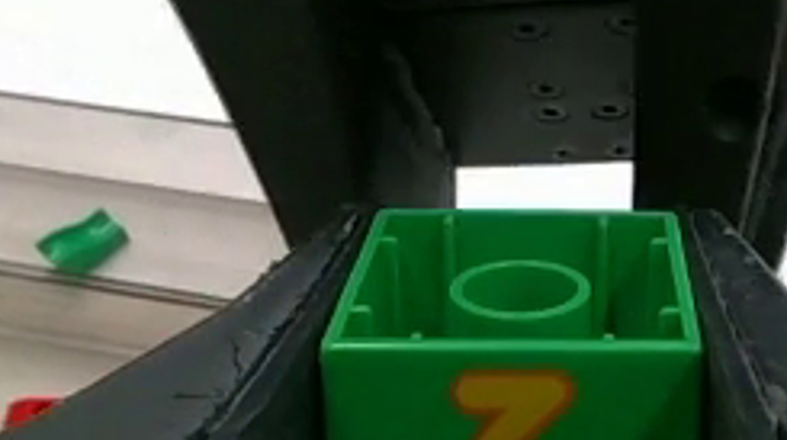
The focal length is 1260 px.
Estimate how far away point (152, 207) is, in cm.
56.0
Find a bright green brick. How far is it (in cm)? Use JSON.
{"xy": [512, 354], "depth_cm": 10.3}
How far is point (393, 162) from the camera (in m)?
0.177
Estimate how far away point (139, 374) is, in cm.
9.4
